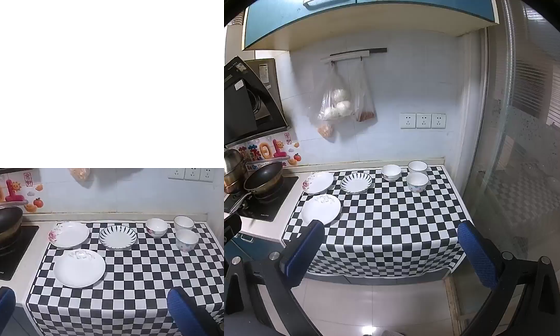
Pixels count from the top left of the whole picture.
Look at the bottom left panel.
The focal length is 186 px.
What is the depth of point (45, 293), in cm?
65.5
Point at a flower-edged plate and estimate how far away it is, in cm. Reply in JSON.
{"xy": [69, 234], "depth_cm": 94.4}
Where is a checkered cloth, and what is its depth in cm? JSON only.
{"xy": [138, 285], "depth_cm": 66.2}
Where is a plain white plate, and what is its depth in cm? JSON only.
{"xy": [79, 272], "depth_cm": 72.5}
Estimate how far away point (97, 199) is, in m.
0.951
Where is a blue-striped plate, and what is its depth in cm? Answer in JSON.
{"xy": [118, 237], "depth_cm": 89.5}
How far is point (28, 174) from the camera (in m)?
0.893
